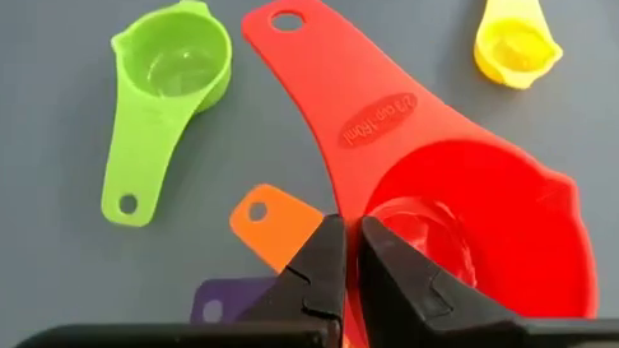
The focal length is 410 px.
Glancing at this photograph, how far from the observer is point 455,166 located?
0.130 meters

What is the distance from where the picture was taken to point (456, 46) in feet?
0.985

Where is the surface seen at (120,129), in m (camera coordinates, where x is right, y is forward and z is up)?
(-0.105, 0.233, 0.025)

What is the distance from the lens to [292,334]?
3.6 cm

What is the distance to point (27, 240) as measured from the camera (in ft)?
0.766

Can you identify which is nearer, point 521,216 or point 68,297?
point 521,216

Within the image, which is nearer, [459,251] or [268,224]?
[459,251]

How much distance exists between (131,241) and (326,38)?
16.1 cm

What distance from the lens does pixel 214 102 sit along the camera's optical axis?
0.867ft

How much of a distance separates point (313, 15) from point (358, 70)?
3.5 cm

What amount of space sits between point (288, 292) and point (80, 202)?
21.8 centimetres

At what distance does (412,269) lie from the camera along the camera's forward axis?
0.250ft

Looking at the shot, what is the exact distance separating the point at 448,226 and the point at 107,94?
0.751ft

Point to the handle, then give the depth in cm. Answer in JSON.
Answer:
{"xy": [341, 87], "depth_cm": 13.7}

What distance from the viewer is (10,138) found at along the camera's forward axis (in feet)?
0.835

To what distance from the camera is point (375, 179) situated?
0.378 ft

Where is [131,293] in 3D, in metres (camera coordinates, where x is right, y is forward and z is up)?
(-0.096, 0.227, -0.064)

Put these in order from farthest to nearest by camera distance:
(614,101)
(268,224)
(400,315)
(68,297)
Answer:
1. (614,101)
2. (68,297)
3. (268,224)
4. (400,315)
